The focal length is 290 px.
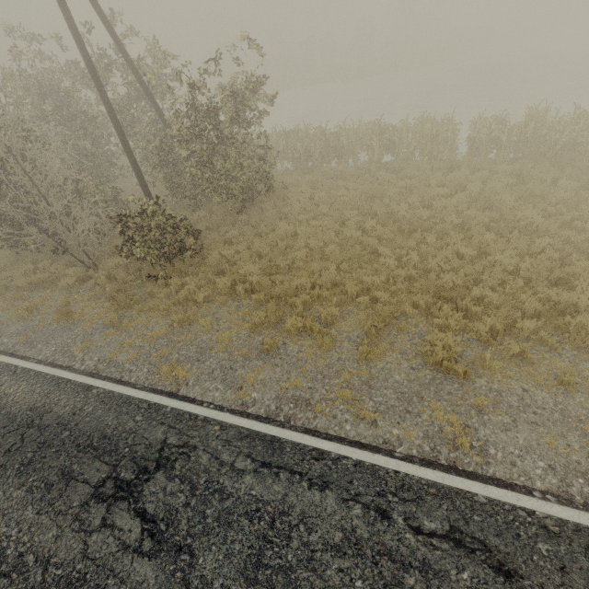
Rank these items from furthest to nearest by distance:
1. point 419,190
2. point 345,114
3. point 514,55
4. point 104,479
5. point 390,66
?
1. point 390,66
2. point 514,55
3. point 345,114
4. point 419,190
5. point 104,479

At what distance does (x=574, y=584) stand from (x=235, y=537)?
441cm

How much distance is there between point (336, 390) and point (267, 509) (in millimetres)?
2459

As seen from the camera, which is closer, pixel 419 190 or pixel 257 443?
pixel 257 443

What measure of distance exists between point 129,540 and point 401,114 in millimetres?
26943

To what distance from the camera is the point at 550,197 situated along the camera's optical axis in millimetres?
9836

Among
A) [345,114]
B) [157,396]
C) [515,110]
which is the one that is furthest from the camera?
[345,114]

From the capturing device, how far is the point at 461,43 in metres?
34.6

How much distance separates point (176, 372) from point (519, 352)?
7.67 m

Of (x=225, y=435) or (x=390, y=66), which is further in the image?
(x=390, y=66)

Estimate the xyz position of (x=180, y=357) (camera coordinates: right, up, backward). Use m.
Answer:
(-2.95, -1.63, -7.63)

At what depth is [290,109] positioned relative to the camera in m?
31.5

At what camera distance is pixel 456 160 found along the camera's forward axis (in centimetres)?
1268

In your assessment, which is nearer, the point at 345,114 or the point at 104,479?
the point at 104,479

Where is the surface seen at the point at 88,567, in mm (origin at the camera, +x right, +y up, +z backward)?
(-3121, -4141, -4469)

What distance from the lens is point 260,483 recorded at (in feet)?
16.3

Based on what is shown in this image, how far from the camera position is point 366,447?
17.1 feet

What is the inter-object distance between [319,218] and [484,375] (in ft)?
25.9

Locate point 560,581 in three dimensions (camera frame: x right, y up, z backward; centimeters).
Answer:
(328, -354, -363)

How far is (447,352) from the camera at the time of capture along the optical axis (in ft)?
20.1

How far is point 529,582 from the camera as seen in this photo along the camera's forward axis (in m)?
3.67

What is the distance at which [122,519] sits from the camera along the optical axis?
4.88 m
